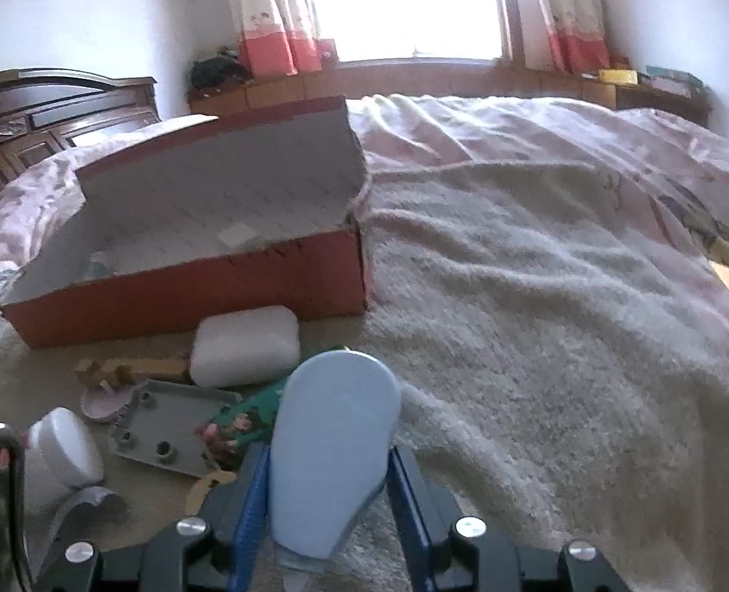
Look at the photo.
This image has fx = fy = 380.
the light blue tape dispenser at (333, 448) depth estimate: 0.107 meters.
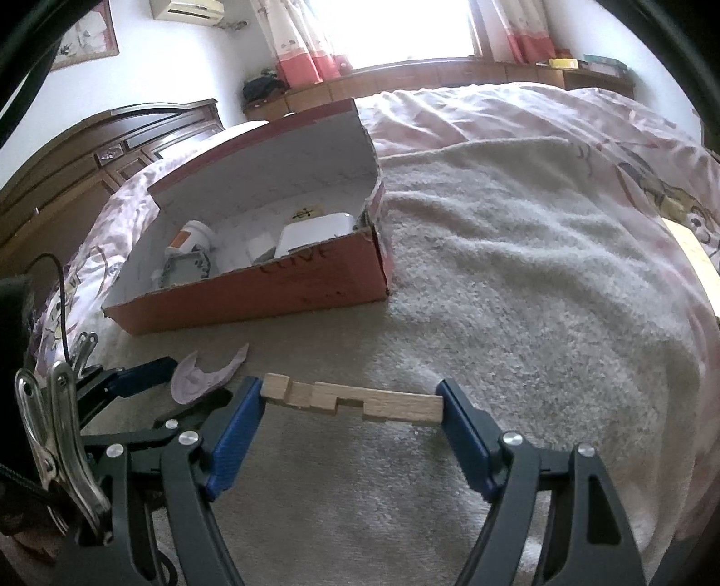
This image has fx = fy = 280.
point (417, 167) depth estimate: 0.267 meters.
